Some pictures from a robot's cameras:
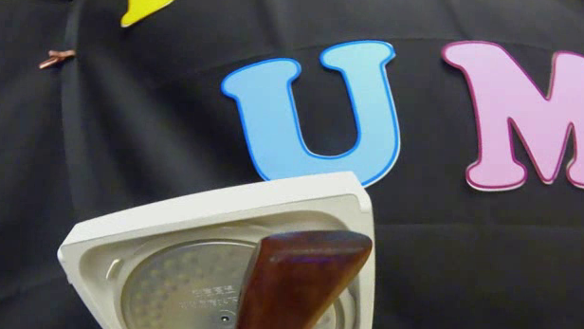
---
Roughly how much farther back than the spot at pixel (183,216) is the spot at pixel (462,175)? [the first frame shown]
By about 0.307 m.
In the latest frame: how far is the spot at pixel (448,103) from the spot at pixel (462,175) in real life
Close to 0.146 m.
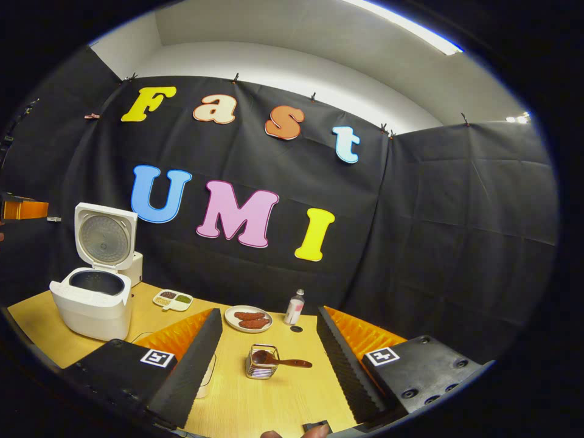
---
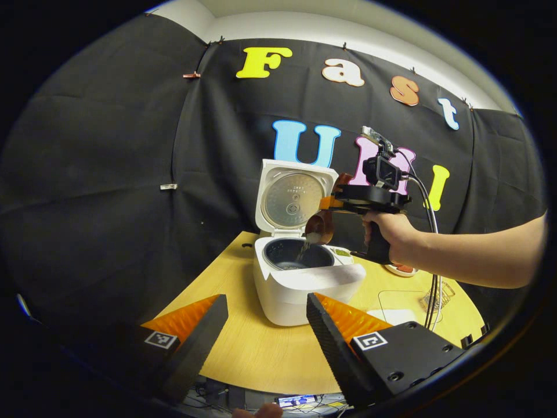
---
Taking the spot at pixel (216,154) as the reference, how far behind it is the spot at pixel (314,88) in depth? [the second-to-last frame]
Roughly 0.288 m.
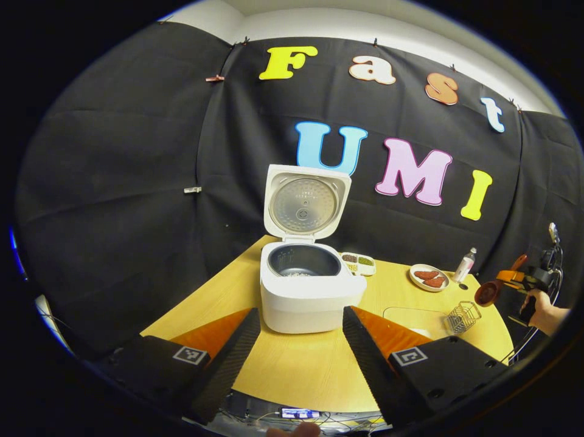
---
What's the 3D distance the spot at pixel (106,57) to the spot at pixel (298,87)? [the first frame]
That's roughly 0.516 m.
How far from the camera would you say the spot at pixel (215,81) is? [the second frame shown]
I'd say 0.859 m.
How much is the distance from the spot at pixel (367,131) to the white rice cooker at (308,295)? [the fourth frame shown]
It's about 0.784 m.
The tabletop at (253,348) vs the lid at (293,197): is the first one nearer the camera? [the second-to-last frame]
yes
